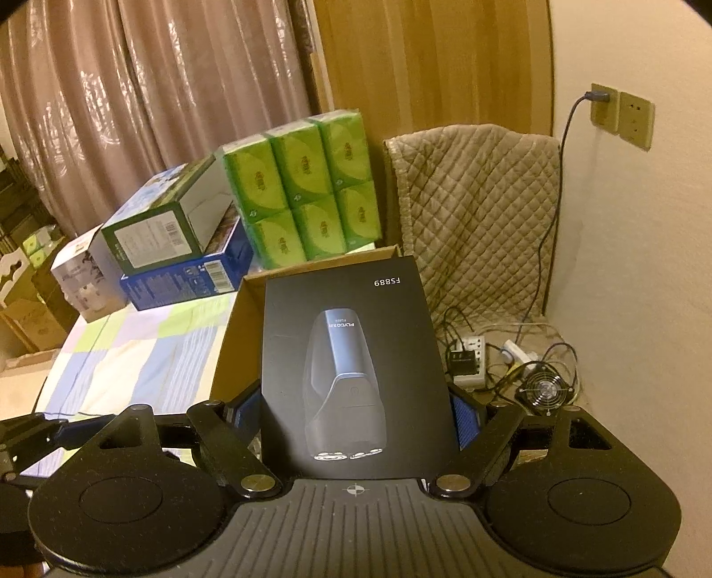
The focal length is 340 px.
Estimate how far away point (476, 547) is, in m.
0.040
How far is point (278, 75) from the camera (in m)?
1.133
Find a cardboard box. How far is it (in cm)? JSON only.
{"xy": [169, 221], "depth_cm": 51.1}
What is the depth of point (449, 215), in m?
0.675
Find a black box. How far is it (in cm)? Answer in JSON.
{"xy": [354, 390], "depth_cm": 12.0}
